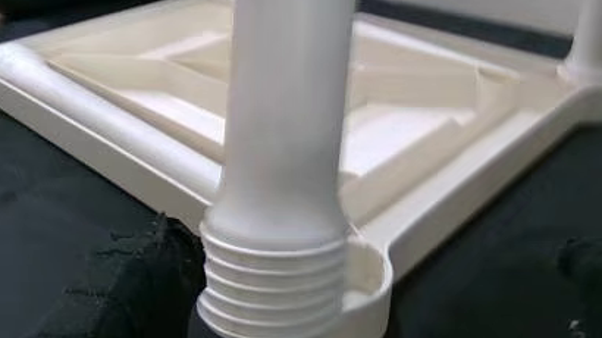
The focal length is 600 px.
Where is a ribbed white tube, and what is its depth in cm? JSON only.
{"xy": [273, 229], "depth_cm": 19.5}
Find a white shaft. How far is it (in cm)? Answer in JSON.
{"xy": [593, 63], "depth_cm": 48.9}
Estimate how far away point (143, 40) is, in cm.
60.4
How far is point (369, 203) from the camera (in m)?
0.36
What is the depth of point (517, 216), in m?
0.37
